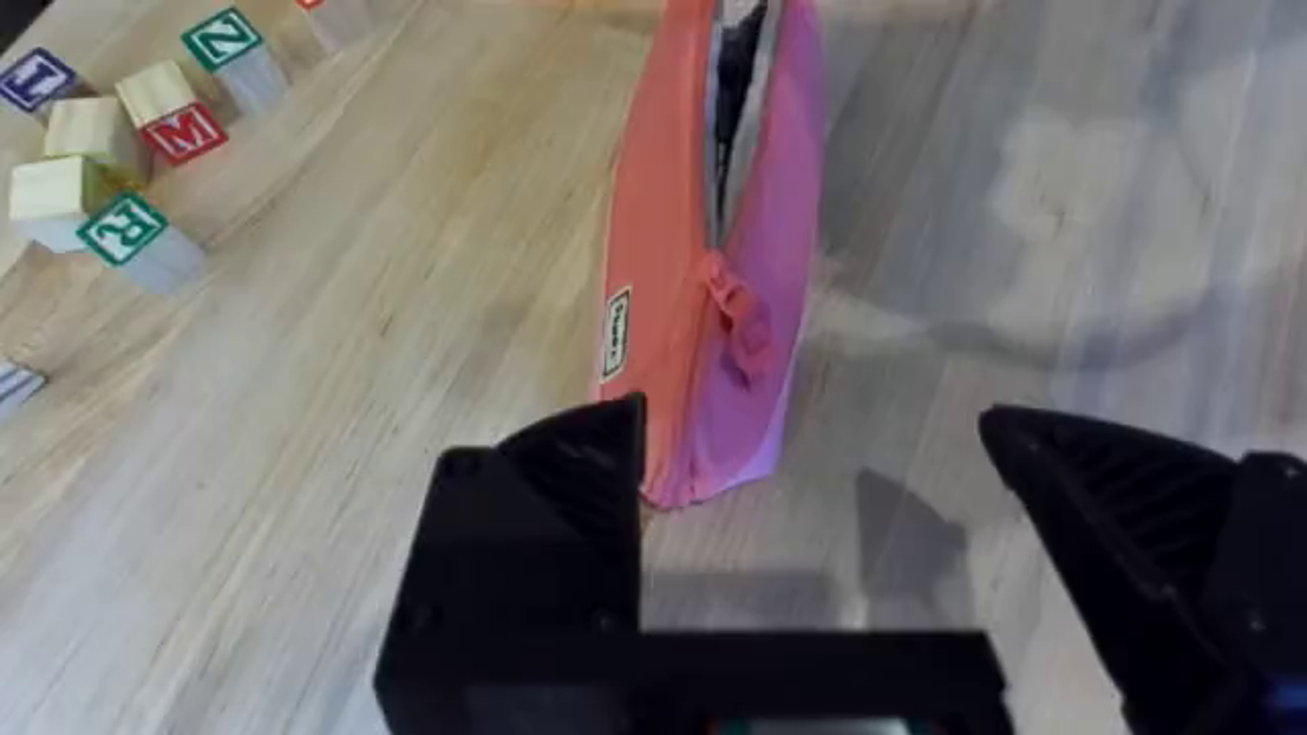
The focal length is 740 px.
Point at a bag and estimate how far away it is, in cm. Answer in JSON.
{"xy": [719, 162], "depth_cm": 26.3}
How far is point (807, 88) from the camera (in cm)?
31.3
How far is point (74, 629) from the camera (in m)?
0.296
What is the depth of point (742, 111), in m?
0.273
